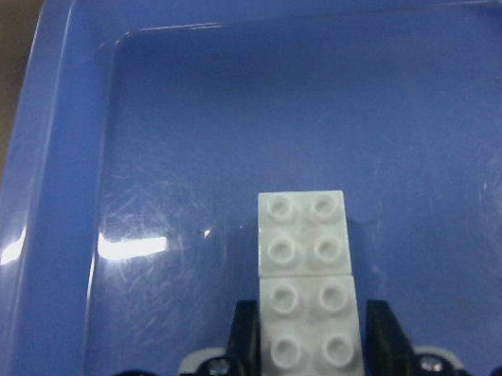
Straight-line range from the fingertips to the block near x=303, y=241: 3 cm.
